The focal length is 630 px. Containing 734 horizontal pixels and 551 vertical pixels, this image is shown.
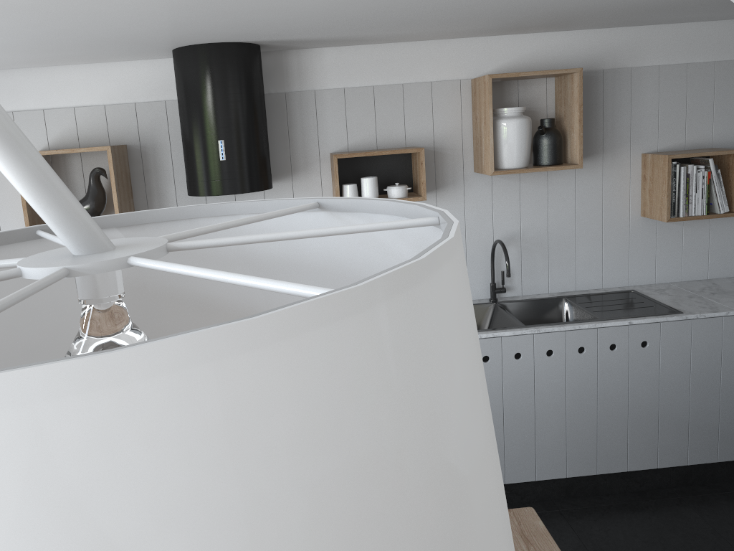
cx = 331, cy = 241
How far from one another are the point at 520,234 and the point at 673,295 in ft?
2.74

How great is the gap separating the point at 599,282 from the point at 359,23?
2028mm

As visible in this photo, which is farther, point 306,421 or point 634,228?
point 634,228

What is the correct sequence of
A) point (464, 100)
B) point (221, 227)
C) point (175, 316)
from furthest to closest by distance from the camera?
point (464, 100) → point (175, 316) → point (221, 227)

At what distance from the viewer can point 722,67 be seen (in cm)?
338

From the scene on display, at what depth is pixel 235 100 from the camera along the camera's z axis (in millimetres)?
2863

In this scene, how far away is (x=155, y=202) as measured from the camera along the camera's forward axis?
10.9 feet

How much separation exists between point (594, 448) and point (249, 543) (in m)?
3.31

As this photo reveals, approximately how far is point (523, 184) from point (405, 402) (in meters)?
3.37

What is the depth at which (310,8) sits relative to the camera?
2.18 meters

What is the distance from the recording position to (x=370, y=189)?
3.13 meters

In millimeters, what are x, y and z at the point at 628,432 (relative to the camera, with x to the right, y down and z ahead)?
(1450, 926, 3077)

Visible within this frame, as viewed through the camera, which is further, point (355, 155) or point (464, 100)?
point (464, 100)

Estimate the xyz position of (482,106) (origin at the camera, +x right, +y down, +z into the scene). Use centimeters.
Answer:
(75, -67, 315)

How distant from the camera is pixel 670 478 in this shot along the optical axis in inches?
124

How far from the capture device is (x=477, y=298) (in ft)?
11.5

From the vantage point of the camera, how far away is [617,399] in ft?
9.99

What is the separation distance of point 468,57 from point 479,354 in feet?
10.5

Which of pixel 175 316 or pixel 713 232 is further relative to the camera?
pixel 713 232

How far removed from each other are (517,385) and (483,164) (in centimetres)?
110

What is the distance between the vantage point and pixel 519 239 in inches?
137

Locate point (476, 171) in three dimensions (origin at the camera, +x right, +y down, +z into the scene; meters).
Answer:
(0.77, -0.37, 3.35)

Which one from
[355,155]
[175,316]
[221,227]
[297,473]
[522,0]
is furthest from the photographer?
[355,155]
